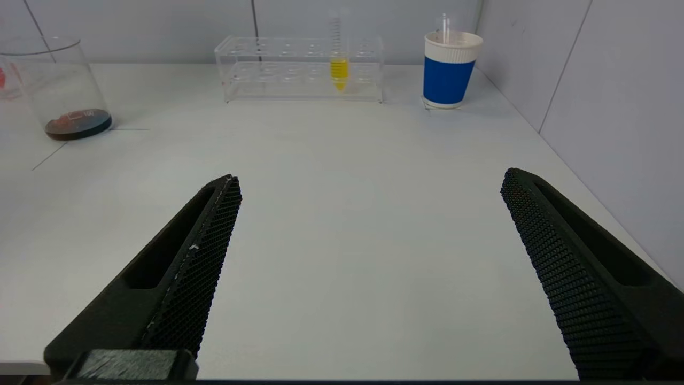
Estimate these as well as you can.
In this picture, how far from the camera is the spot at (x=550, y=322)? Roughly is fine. I'd say 0.24 m.
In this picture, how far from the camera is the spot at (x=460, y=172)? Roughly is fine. I'd say 0.38 m.
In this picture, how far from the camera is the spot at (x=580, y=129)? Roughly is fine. I'd say 0.37 m.
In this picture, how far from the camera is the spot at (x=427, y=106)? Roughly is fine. I'd say 0.51 m.
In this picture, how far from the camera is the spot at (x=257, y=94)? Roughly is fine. I'd say 0.53 m.
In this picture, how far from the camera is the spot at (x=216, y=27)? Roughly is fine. I'd say 0.63 m.
